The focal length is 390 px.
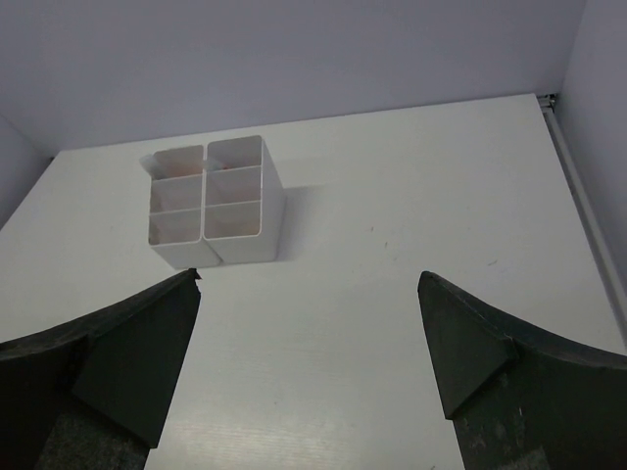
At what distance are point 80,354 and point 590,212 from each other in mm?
641

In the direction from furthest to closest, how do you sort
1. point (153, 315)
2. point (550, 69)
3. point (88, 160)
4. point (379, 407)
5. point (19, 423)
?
point (88, 160), point (550, 69), point (379, 407), point (153, 315), point (19, 423)

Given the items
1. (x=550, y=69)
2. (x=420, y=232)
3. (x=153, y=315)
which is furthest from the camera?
(x=550, y=69)

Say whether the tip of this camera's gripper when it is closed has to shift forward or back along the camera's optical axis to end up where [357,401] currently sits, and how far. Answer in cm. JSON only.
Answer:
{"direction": "forward", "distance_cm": 30.5}

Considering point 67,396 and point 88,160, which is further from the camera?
point 88,160

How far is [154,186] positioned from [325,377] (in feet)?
1.306

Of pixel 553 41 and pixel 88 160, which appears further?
pixel 88 160

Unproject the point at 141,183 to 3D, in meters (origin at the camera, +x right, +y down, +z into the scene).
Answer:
(-0.379, -0.103, 0.804)

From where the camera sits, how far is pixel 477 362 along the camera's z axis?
0.093 metres

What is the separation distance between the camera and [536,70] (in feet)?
2.185

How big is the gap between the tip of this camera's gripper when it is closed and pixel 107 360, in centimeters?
7.6

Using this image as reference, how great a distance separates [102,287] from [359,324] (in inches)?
17.75

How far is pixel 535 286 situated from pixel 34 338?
528mm

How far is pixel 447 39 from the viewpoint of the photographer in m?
0.641

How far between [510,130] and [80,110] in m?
0.888

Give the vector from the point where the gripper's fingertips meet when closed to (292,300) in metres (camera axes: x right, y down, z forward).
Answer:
(-0.037, 0.079, 0.407)

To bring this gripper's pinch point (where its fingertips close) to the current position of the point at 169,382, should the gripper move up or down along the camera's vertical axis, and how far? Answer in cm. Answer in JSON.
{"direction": "down", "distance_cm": 2.9}

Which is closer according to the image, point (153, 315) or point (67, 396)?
point (67, 396)

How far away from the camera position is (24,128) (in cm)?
91.2

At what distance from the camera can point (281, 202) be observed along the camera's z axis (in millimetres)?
651

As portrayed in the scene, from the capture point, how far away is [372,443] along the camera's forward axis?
42.5 centimetres

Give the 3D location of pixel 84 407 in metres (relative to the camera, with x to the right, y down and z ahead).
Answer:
(-0.050, 0.037, 0.079)

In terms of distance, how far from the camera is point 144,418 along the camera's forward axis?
10.5 cm

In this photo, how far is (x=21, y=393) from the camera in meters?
0.063

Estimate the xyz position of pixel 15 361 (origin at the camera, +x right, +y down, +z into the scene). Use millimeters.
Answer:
(-52, 22, 64)

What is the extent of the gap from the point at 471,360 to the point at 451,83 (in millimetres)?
711

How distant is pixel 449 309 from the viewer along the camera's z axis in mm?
114
